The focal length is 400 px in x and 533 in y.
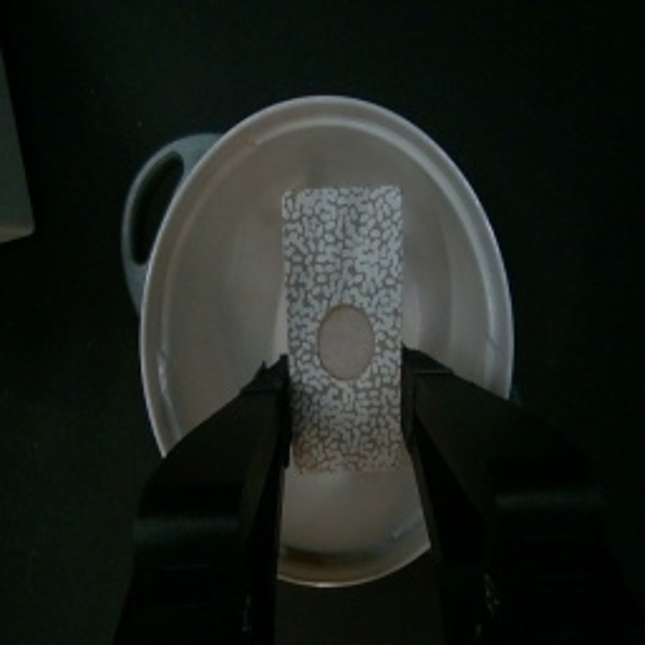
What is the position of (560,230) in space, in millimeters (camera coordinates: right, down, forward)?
(92, -26, 153)

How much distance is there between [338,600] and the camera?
0.556 feet

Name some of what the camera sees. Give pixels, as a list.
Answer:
- rice (346,323)
- glossy white pot (217,328)

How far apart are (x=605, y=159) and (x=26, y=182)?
9.04 inches

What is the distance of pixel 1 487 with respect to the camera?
0.578 ft

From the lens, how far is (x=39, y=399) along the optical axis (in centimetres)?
17.2

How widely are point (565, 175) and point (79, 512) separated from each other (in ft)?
0.75

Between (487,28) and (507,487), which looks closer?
(507,487)

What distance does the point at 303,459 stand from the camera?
12.6 centimetres

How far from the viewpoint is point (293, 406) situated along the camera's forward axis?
0.12 meters

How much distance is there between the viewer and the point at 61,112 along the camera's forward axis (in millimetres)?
162

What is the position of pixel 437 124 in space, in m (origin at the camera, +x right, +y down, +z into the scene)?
(0.044, -0.057, 0.153)

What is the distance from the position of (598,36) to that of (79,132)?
20.6 centimetres

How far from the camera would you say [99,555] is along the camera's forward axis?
17.5cm

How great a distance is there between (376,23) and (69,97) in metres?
0.13

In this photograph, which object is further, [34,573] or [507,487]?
[34,573]

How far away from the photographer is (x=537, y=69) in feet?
0.49
